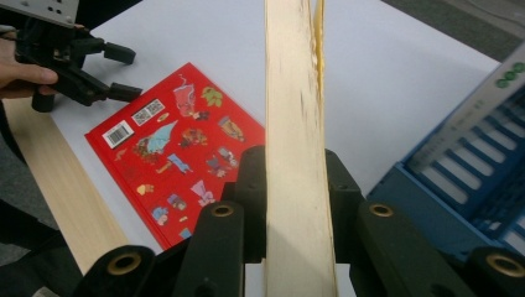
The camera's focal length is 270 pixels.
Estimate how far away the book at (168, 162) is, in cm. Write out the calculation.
True span ≈ 17.5 cm
Endpoints: (125, 193), (244, 110)
Apparent span = √((244 − 125)² + (193 − 110)²) = 145 px
Distance = focal length × true span ÷ apparent span = 270 × 17.5 ÷ 145 = 32.6 cm
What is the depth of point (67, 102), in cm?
39.1
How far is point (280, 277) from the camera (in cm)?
7.2
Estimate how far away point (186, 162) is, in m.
0.324
